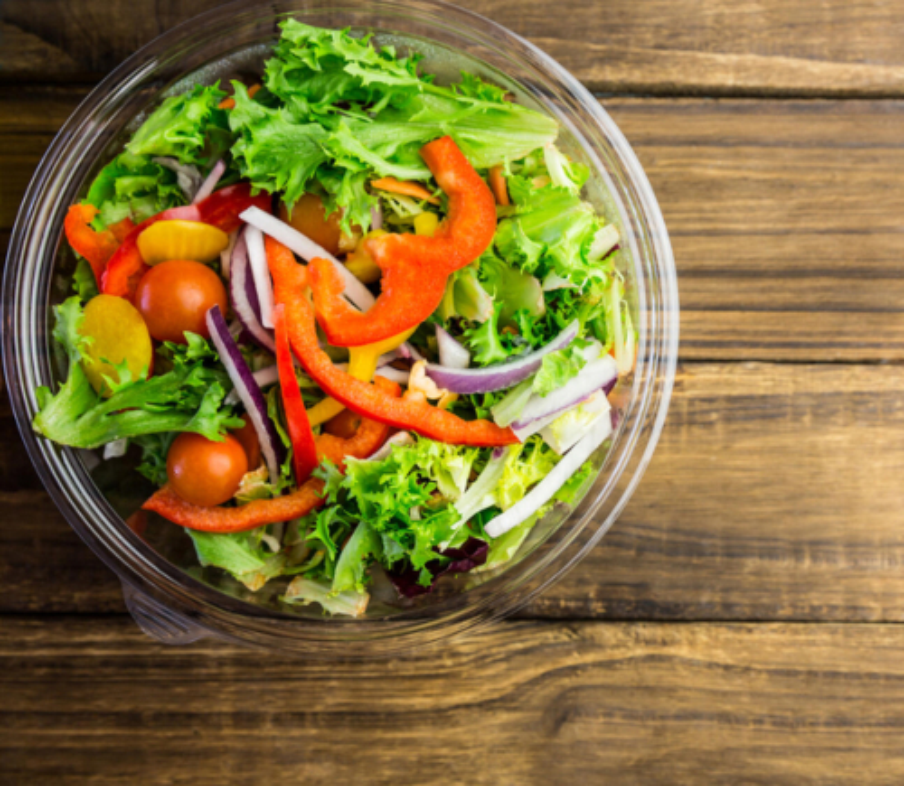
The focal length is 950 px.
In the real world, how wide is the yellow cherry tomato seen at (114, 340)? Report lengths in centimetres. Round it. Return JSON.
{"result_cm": 2}

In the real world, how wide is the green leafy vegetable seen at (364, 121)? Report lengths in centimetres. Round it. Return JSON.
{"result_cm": 5}

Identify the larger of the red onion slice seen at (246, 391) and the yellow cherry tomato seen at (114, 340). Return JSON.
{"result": "red onion slice"}

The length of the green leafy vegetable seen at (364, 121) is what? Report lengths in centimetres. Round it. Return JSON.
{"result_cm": 9}

